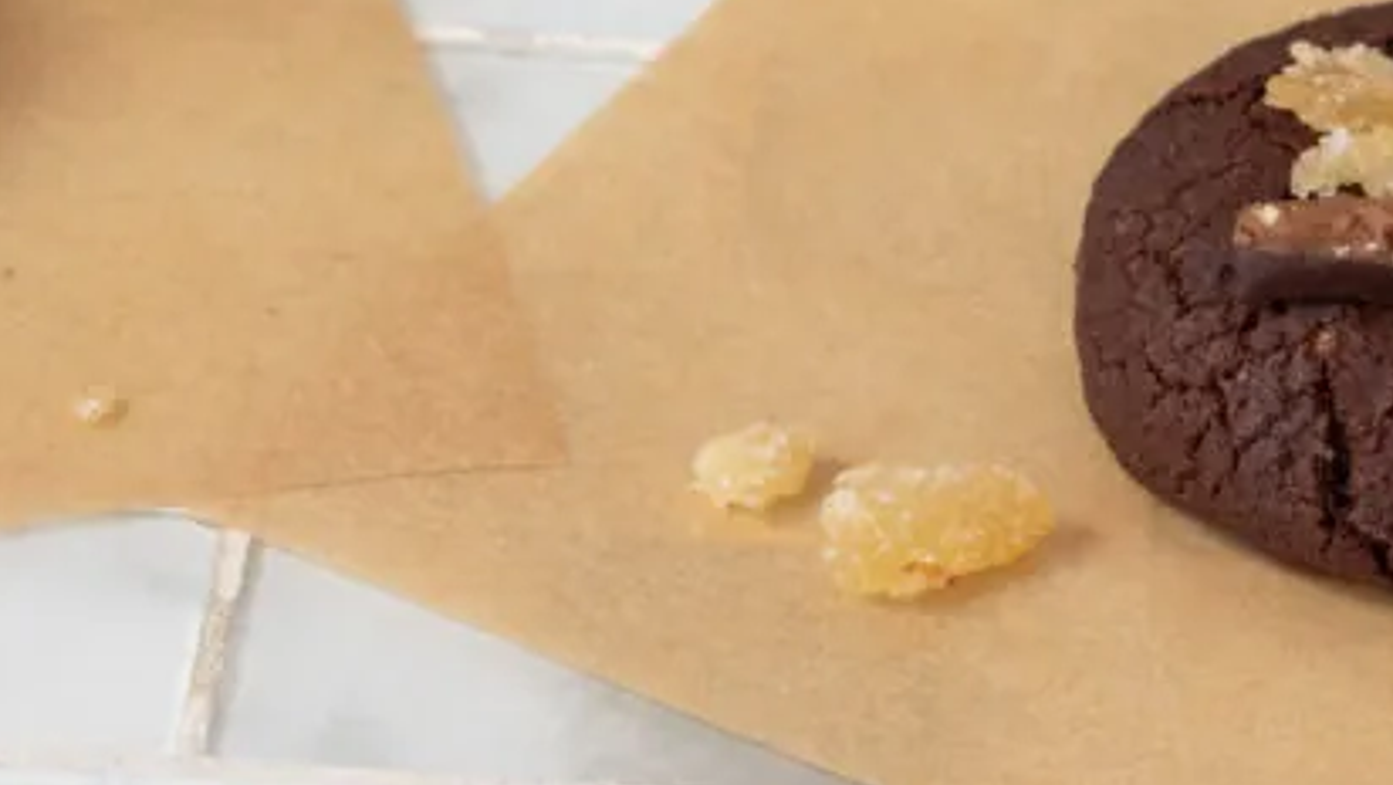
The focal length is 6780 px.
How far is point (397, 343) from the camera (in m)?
0.499
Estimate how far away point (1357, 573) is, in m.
0.477
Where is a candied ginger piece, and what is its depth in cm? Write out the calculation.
Position in the image: (928, 526)
Edges: (816, 539), (1053, 505)
Size in pixels = √((1053 - 816)² + (539 - 505)²) = 239 px
Physical size ≈ 1.7 cm
Distance = focal length × physical size / size in pixels = 6780 × 1.7 / 239 = 48.2 cm
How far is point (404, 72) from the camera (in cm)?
52.2
